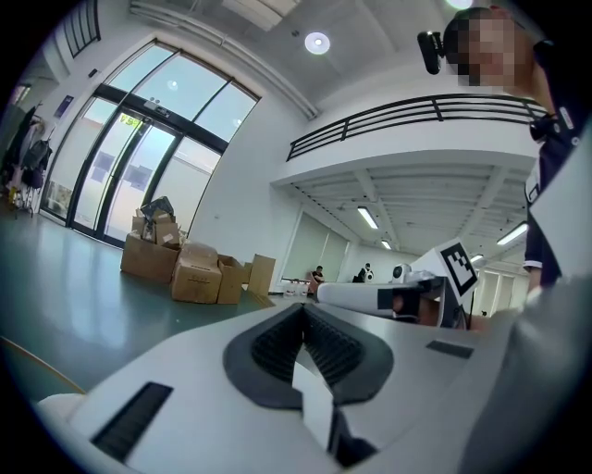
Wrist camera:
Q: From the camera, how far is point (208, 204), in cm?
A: Estimated at 235.3 cm.
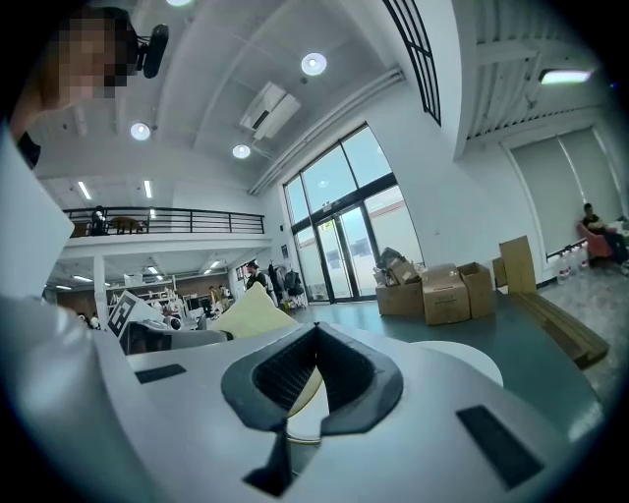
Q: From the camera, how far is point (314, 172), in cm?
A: Estimated at 432.7 cm.
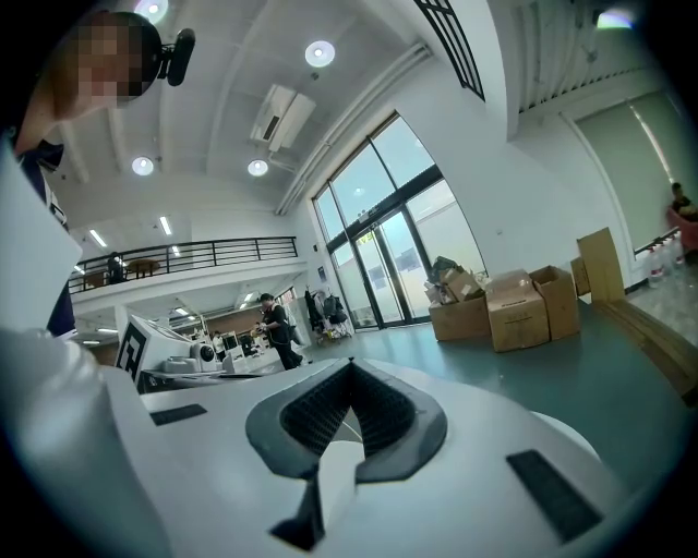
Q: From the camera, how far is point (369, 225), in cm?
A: Estimated at 364.7 cm.
